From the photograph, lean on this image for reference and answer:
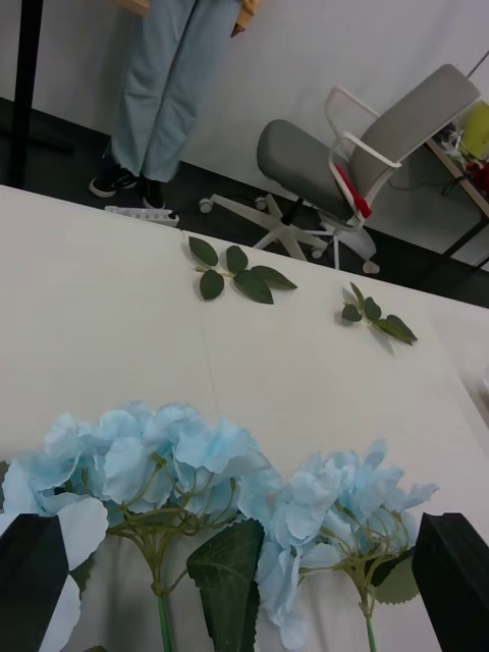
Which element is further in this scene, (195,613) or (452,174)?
(452,174)

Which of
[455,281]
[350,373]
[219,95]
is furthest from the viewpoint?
[455,281]

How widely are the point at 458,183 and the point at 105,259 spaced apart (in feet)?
6.192

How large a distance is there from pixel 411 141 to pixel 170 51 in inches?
36.02

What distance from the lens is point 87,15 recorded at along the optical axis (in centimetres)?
146.1

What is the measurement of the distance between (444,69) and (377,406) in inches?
62.94

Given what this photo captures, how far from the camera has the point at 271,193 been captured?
2286mm

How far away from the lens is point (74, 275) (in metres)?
0.377

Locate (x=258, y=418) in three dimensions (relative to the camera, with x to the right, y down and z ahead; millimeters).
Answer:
(15, 88, 380)

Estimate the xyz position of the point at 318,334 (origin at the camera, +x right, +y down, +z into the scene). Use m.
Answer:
(0.096, 0.011, 0.504)

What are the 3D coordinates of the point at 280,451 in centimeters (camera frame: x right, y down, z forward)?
(3.6, 11.7, 37.0)

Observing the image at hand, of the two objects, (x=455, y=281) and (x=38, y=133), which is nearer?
(x=38, y=133)

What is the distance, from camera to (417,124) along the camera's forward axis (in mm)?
1436

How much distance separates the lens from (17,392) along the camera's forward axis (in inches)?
11.38

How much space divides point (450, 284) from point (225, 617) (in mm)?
3044

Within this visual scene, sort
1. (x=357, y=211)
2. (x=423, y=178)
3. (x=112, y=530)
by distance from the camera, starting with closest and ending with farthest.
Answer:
1. (x=112, y=530)
2. (x=357, y=211)
3. (x=423, y=178)

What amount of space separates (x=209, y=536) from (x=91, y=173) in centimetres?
169.4

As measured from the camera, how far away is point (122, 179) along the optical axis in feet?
5.449

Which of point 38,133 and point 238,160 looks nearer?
point 38,133

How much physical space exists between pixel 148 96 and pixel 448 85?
110.1 cm

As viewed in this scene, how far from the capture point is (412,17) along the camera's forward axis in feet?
5.632

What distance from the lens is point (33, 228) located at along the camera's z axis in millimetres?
386

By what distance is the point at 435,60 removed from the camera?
6.145 feet
